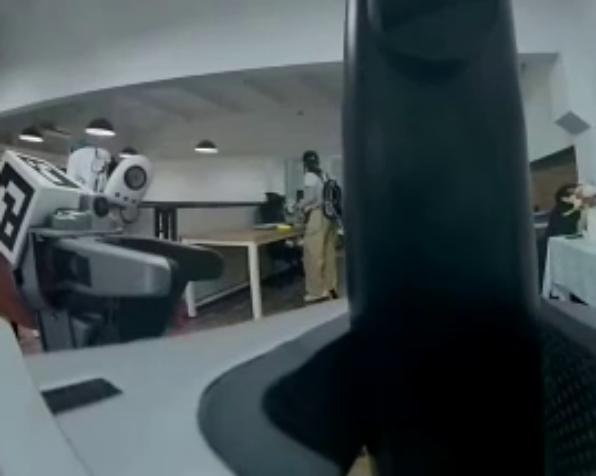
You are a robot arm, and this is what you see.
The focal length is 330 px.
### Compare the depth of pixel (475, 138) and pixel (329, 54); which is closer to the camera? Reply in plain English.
Pixel (475, 138) is nearer.

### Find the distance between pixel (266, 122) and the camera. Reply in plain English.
5.247 m.

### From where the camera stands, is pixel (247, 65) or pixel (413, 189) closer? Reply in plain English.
Pixel (413, 189) is the nearer one.

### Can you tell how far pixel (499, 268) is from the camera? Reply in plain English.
That's 0.076 m.

